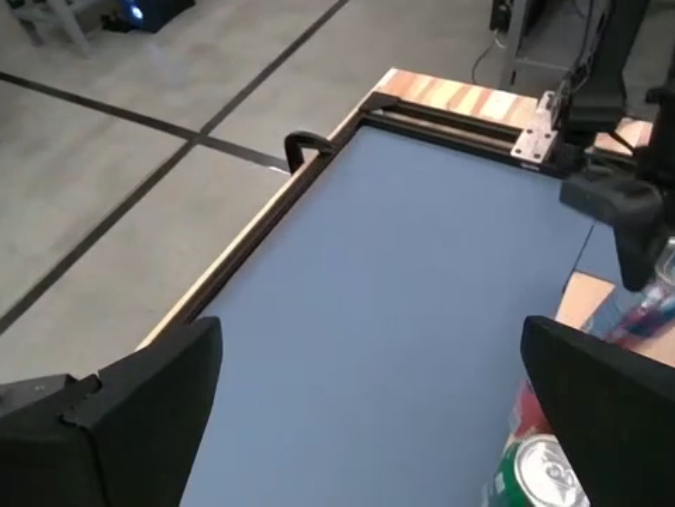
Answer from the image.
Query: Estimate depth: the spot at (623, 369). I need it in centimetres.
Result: The camera is 7.6 cm from the spot at (623, 369).
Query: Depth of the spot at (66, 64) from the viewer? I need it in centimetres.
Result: The depth is 287.0 cm.
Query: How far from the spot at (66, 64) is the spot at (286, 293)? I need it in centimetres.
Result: Just about 303.6 cm.
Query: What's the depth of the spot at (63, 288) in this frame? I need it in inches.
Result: Around 68.6 in.
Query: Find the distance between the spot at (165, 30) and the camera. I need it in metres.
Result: About 3.013 m.
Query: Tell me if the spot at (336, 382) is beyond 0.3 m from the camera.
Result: Yes.
